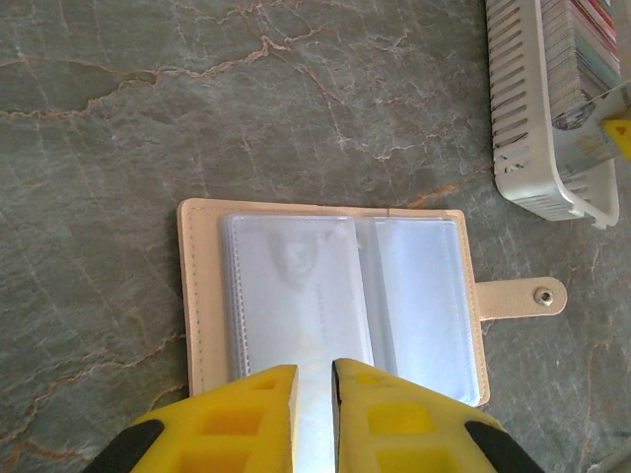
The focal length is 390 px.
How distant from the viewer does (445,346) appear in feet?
0.616

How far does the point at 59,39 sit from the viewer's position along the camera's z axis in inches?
4.60

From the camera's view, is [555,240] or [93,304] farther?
[555,240]

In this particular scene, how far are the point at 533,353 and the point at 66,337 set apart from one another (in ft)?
0.865

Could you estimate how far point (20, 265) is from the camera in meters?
0.102

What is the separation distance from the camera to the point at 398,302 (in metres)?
0.172

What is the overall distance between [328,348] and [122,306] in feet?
0.233

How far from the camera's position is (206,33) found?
5.82 inches

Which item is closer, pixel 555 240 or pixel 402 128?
pixel 402 128

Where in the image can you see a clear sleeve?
[296,286]

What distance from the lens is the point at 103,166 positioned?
0.118 m

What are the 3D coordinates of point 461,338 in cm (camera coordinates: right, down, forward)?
(7.7, 5.2, 19.7)

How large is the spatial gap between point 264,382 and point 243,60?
128mm

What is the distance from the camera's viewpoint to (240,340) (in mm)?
123

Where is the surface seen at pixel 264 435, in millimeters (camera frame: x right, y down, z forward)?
(-7, 31, 61)

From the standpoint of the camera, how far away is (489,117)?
27.0 cm

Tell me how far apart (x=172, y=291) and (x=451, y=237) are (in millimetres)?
144
